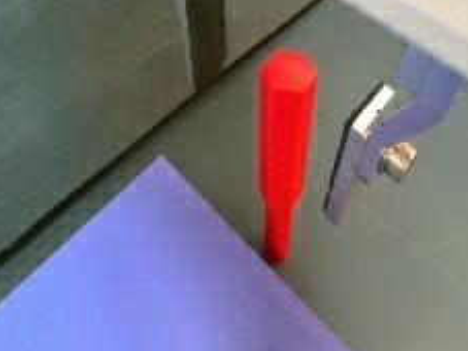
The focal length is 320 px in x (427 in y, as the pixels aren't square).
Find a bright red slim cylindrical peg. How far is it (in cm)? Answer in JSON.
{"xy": [289, 79], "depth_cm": 12.4}
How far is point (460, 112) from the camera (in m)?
0.262
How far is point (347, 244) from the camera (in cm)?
20.6
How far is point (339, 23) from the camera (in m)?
0.331
